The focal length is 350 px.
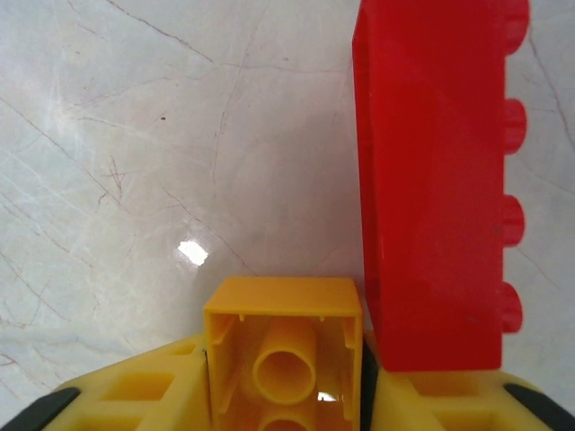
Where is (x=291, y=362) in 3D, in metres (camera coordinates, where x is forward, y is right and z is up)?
(0.081, 0.002, -0.034)

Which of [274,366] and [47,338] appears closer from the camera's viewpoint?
[274,366]

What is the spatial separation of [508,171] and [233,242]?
68 mm

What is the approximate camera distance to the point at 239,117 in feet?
0.282

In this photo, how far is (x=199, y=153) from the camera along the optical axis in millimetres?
89

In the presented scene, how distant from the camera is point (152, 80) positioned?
8.7 cm

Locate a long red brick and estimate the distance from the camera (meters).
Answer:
(431,180), 0.054 meters

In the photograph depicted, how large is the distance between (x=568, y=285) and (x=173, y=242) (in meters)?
0.098

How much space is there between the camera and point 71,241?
9.8 cm

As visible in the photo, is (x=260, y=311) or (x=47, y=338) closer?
(x=260, y=311)

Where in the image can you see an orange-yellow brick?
(283, 345)

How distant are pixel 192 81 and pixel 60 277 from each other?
6.7 centimetres

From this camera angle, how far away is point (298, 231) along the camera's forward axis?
89 millimetres

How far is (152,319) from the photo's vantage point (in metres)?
0.099

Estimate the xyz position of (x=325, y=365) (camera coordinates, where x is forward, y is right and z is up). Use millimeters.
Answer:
(85, 10, -36)

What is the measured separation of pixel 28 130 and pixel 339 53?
8.3 centimetres

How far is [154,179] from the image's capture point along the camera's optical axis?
0.091 metres

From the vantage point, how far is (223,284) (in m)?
0.087
